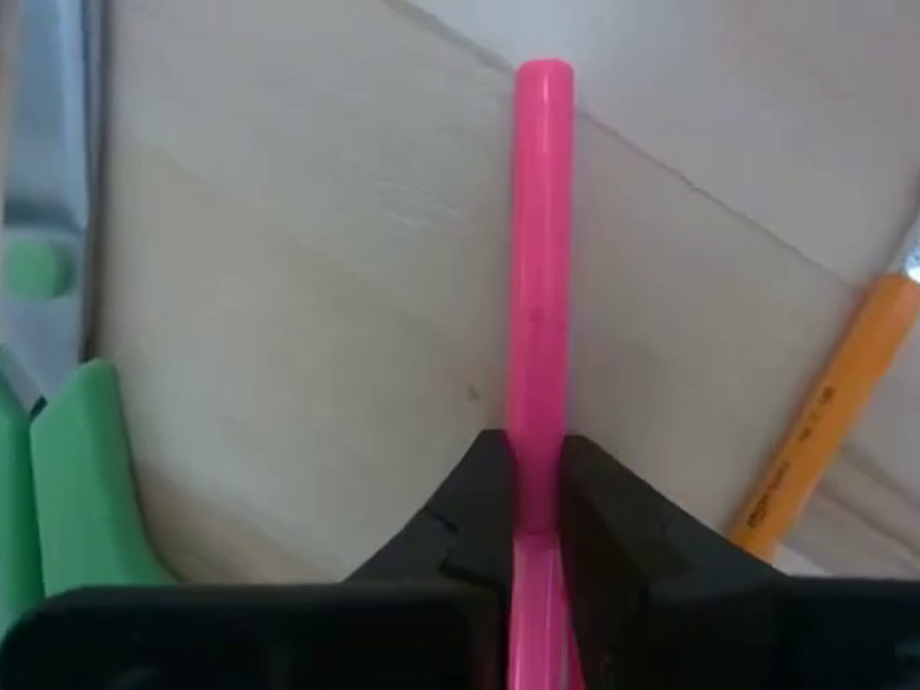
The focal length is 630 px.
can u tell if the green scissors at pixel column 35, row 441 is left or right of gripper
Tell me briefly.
From what I can see, left.
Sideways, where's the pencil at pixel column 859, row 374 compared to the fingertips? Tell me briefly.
Roughly 5.1 cm right for the pencil at pixel column 859, row 374.
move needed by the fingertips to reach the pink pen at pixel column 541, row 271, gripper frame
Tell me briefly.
Travel 0.1 cm right, 3.3 cm up and 0.1 cm back.
